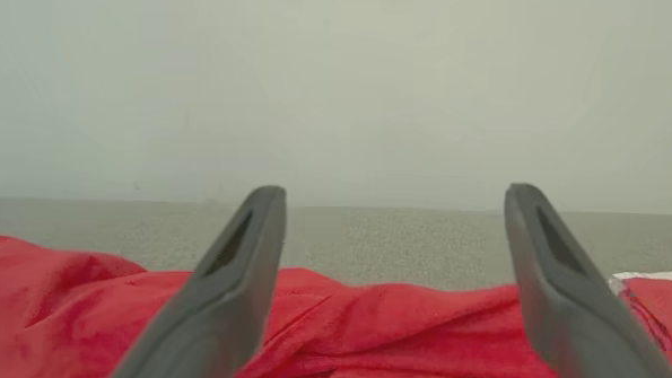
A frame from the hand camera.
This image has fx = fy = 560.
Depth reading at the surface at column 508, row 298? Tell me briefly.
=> Roughly 0.294 meters from the viewpoint.
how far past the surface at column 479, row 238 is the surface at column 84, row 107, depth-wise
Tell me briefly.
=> Close to 0.223 meters.
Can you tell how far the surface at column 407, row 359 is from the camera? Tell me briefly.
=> Its depth is about 0.282 meters.
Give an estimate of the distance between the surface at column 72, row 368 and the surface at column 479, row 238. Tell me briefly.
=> roughly 0.286 meters
